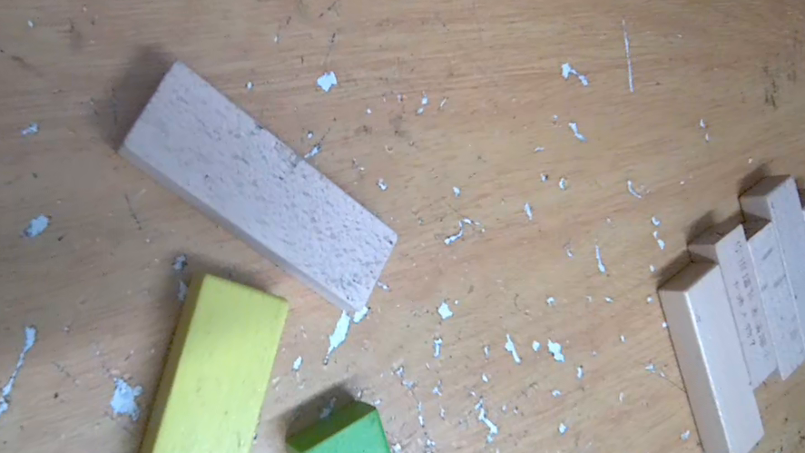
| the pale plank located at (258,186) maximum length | 9 cm |
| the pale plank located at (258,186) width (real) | 3 cm |
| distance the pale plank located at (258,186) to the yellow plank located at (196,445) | 7 cm |
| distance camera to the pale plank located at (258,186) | 19 cm |
